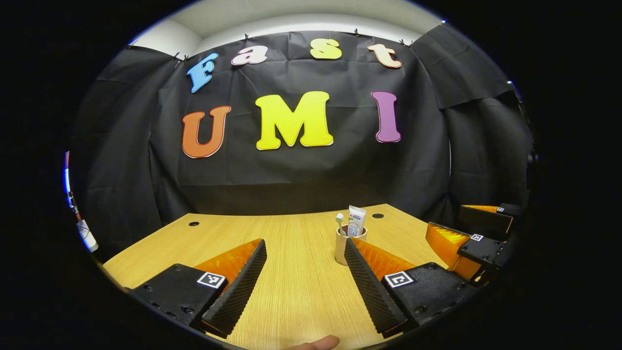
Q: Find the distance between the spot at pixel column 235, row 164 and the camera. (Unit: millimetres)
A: Maybe 577 mm.
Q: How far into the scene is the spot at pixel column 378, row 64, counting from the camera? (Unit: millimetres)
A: It's 535 mm away.
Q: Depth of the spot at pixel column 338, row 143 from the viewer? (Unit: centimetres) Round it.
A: That's 59 cm.
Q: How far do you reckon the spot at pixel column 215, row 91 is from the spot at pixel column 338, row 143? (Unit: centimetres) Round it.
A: About 60 cm apart.
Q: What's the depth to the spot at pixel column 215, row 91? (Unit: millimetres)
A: The spot at pixel column 215, row 91 sits about 517 mm away.
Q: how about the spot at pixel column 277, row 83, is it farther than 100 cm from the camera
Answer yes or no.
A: no
